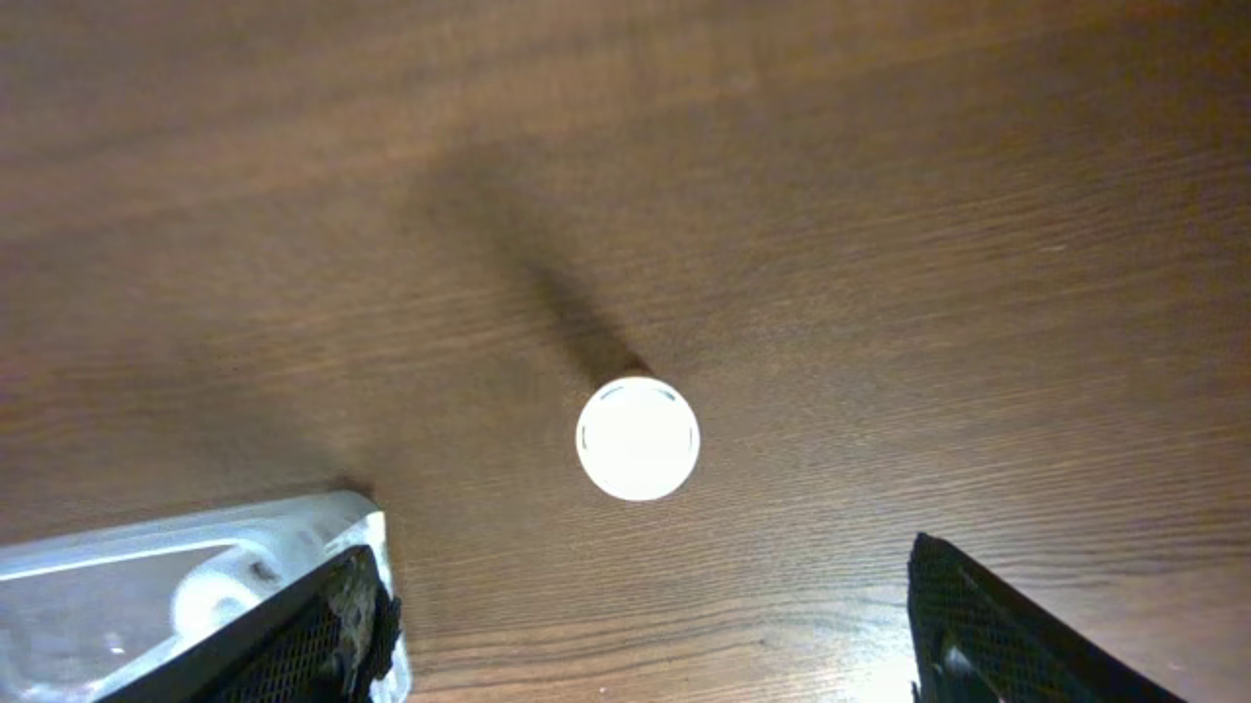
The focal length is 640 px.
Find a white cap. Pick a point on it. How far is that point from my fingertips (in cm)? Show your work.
Where the fingertips would meet: at (618, 582), depth: about 9.5 cm
White cap: at (636, 438), depth: about 17.9 cm
Forward = object depth - fingertip depth = 17.9 - 9.5 = 8.4 cm
Right of the fingertips: about 0.5 cm
Down from the fingertips: about -1.0 cm
Total distance = sqrt(forward^2 + right^2 + down^2) = sqrt(8.4^2 + 0.5^2 + (-1.0)^2) = 8.5 cm
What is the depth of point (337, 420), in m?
0.320
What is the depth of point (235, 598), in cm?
21.1
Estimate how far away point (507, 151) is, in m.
0.316
